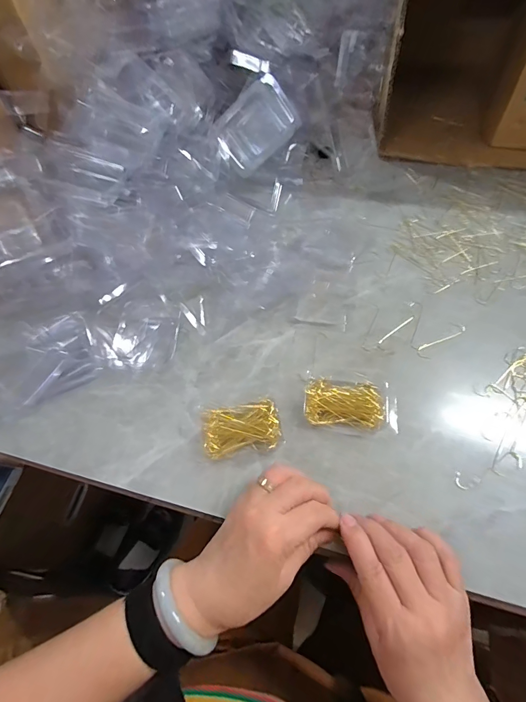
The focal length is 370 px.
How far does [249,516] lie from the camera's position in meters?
0.273

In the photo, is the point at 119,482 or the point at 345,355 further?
the point at 345,355

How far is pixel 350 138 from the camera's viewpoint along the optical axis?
565 millimetres

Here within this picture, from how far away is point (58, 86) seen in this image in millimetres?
437

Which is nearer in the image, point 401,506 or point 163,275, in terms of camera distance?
point 401,506

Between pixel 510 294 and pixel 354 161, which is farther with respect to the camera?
pixel 354 161

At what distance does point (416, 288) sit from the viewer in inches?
17.42

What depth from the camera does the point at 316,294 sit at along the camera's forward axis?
17.51 inches

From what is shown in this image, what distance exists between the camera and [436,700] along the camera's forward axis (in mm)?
239

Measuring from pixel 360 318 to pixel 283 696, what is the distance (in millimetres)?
365

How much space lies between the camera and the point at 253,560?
255 mm

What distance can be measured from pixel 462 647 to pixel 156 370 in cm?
35.0

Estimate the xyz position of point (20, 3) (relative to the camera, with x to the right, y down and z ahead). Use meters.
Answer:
(-0.265, -0.380, 0.403)

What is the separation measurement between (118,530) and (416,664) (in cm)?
99.5

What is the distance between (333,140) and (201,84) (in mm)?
202

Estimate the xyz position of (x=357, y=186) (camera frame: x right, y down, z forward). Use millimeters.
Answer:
(139, -242, 542)

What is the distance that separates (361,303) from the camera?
433mm

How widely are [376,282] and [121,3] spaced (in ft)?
1.490

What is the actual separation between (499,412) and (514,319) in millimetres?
119

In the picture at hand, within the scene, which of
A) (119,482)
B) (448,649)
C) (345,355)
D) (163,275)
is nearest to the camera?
(448,649)

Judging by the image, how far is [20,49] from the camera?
418 millimetres

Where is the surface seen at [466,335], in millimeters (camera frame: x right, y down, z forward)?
(222, -17, 401)

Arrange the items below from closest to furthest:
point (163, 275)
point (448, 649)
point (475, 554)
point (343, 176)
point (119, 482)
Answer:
point (448, 649)
point (475, 554)
point (119, 482)
point (163, 275)
point (343, 176)
